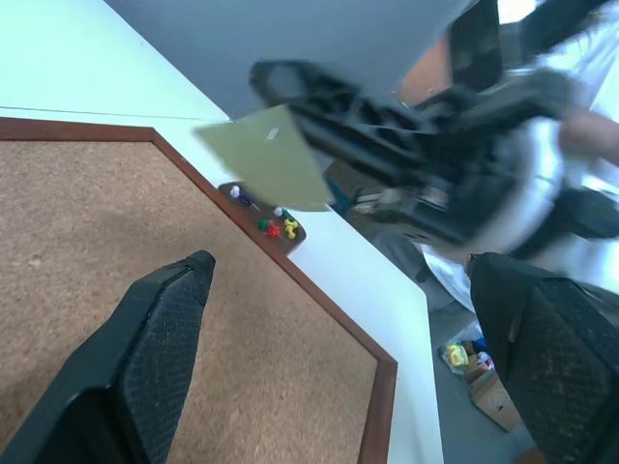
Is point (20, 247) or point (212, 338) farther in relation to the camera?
point (212, 338)

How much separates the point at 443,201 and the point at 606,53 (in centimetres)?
86.5

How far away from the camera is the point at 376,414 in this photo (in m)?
0.249

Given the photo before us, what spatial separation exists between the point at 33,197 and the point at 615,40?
3.169ft

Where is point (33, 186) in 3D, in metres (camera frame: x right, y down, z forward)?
(-0.143, -0.026, 0.195)

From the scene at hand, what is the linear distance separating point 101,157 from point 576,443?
280mm

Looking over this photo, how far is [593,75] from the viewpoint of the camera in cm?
73.3

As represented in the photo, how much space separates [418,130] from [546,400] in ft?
0.293

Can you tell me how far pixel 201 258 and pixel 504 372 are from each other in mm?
77

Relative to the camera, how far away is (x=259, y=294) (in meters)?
0.263

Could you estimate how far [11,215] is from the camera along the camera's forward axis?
17.2 centimetres

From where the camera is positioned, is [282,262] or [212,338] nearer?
[212,338]

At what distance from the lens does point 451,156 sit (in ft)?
0.426

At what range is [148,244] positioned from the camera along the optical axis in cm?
22.3

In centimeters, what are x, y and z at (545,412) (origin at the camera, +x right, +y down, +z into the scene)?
(4.3, 3.3, 6.9)

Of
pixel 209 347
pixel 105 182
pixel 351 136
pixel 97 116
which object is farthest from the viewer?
pixel 97 116

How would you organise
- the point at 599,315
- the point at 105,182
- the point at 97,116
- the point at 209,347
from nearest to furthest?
the point at 599,315 → the point at 209,347 → the point at 105,182 → the point at 97,116

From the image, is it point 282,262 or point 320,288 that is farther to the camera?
point 320,288

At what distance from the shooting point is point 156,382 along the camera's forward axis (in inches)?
2.63

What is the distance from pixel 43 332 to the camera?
0.144m

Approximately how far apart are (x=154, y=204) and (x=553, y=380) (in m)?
0.244

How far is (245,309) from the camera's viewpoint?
0.240 meters

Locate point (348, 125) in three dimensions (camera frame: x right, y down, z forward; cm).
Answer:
(1.2, -3.4, 11.7)
